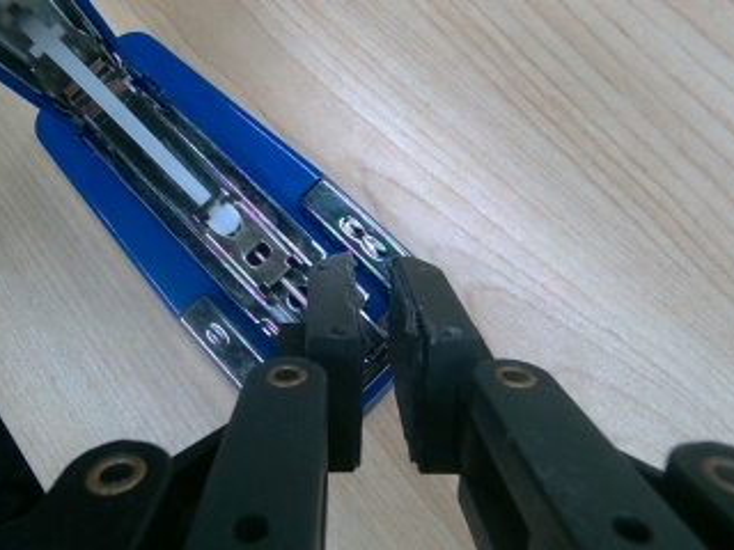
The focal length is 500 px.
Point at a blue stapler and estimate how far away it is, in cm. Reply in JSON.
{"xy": [223, 211], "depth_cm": 12.0}
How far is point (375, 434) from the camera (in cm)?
12.9
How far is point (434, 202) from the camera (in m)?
0.142
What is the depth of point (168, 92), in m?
0.140
